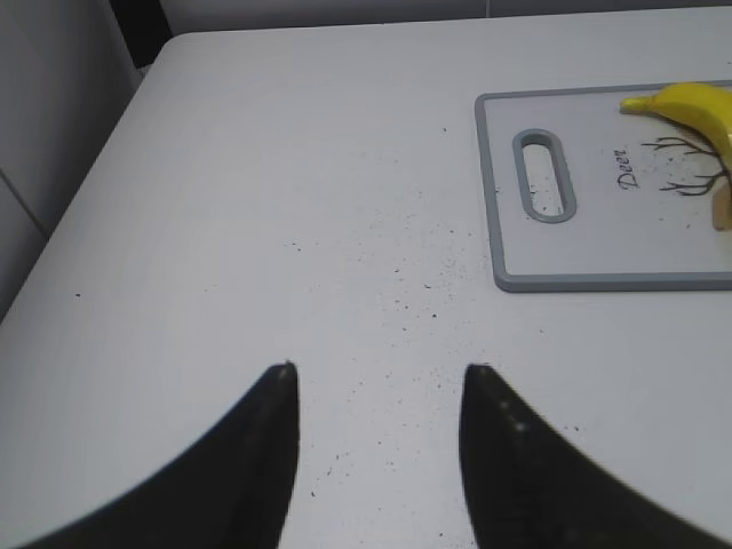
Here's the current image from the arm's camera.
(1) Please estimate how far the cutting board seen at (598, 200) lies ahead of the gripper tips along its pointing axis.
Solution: 32.4 cm
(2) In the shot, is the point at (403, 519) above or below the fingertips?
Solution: below
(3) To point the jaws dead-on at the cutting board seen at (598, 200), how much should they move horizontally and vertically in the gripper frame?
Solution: right: 17.3 cm / down: 3.9 cm
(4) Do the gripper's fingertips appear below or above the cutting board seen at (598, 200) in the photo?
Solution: below
